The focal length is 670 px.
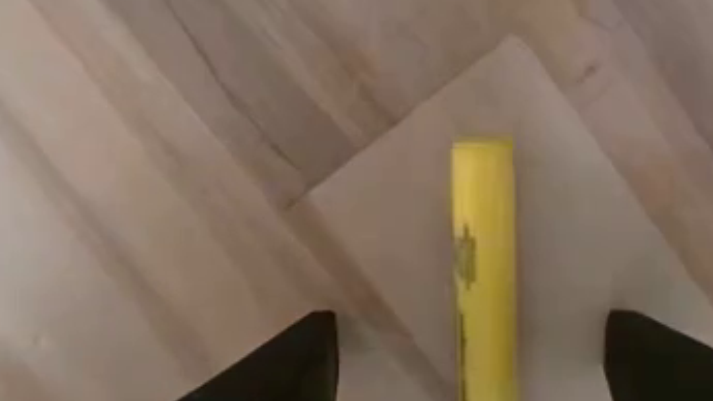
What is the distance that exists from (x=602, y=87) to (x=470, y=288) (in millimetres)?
36

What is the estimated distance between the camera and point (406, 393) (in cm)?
11.3

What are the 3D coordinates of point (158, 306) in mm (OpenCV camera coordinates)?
(-33, 18, 116)

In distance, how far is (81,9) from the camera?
10.7 centimetres

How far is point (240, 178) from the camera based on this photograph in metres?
0.11

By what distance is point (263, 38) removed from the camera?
0.10 metres

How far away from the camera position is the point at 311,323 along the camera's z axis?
0.10 metres

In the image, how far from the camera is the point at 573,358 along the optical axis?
107 mm

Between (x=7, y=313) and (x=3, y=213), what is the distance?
1.8 cm

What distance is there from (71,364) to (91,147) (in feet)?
0.13

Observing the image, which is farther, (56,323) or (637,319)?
(56,323)

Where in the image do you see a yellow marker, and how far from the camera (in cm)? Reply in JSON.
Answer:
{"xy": [480, 348], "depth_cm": 10.1}

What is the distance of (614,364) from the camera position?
0.328 ft

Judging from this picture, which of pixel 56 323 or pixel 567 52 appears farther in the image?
pixel 56 323

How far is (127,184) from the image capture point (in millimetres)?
112

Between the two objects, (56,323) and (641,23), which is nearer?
(641,23)

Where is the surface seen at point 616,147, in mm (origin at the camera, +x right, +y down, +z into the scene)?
(40, -8, 100)
